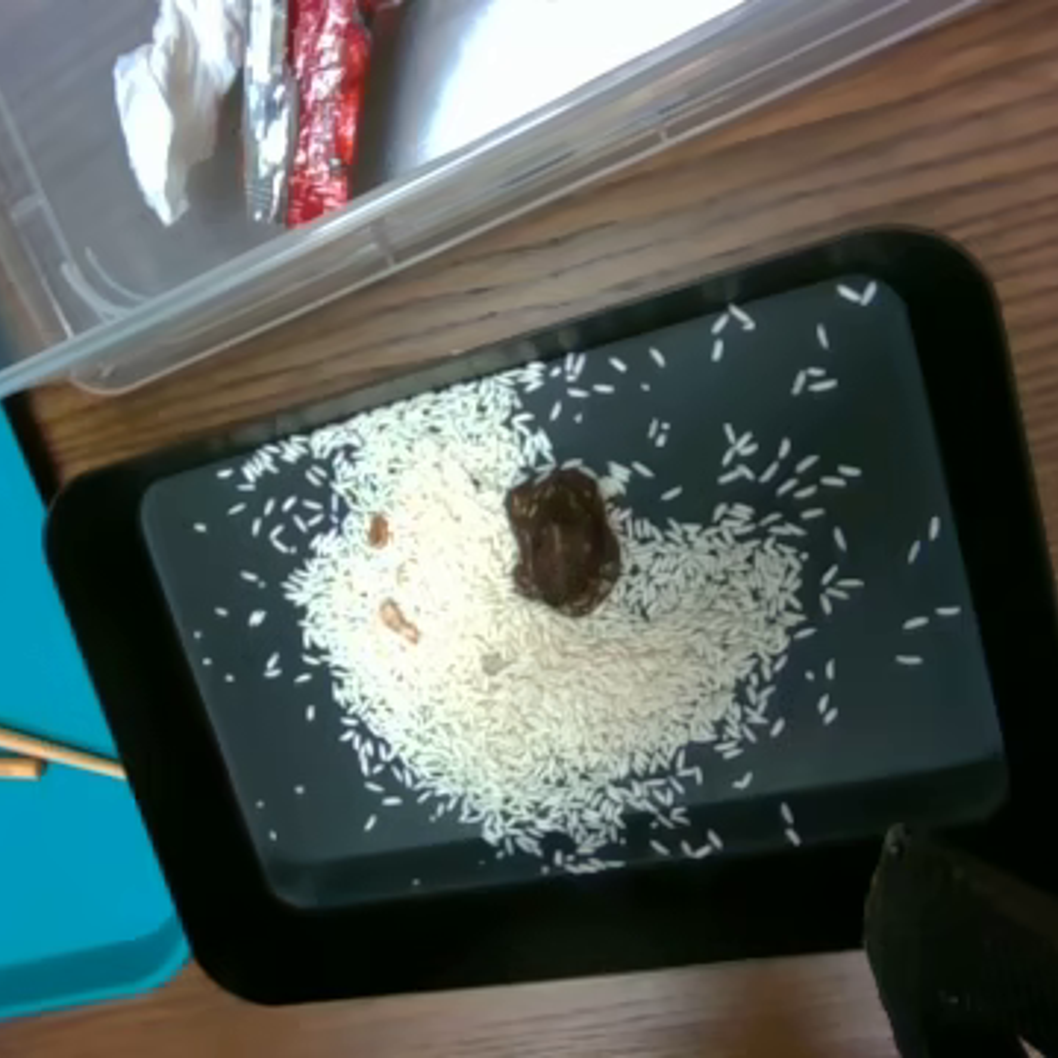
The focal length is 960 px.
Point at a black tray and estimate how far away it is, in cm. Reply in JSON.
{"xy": [336, 909], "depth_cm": 34.6}
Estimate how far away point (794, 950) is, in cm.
28.4
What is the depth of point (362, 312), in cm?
29.9
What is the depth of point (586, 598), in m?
0.30
